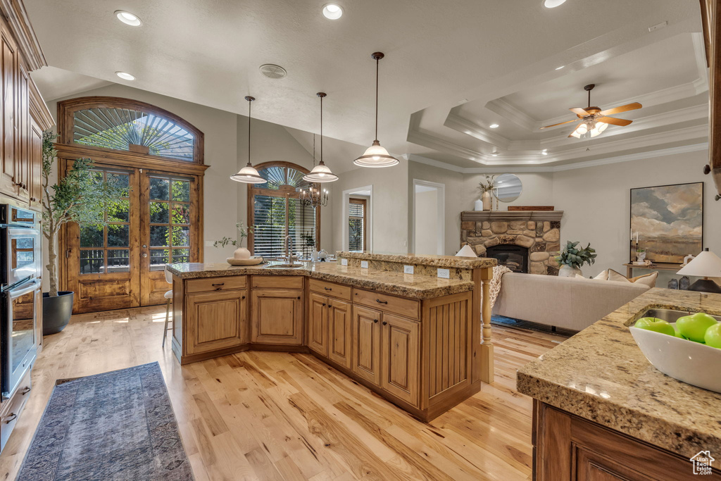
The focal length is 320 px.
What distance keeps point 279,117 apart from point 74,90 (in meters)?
3.08

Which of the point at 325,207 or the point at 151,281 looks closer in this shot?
the point at 151,281

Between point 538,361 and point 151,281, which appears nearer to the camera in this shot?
point 538,361

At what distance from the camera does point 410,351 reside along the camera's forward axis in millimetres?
2074

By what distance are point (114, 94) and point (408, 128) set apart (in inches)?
184

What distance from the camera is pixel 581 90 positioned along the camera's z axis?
4.29 m

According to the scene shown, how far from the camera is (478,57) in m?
2.87

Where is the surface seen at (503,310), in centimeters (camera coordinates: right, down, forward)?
(189, 93, 419)

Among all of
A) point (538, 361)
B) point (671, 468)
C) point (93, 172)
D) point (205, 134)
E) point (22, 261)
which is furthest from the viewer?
point (205, 134)

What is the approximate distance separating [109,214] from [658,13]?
22.1 ft

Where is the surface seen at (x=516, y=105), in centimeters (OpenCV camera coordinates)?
(237, -205, 479)

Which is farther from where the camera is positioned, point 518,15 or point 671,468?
point 518,15

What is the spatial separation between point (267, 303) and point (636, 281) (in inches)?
159

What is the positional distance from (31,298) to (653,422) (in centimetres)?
328

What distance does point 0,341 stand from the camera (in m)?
1.72

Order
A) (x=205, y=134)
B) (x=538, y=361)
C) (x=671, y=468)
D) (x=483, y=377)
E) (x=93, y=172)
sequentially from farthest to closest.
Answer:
(x=205, y=134) > (x=93, y=172) > (x=483, y=377) > (x=538, y=361) > (x=671, y=468)

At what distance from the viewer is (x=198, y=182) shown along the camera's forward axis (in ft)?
18.7

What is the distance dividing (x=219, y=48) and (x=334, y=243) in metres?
5.31

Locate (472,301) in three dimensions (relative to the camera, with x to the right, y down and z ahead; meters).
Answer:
(0.85, 0.46, 2.39)

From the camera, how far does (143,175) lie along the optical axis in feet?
17.1

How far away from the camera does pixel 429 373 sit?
208 centimetres

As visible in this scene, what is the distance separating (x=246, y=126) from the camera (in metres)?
6.52

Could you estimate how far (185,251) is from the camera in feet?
18.4
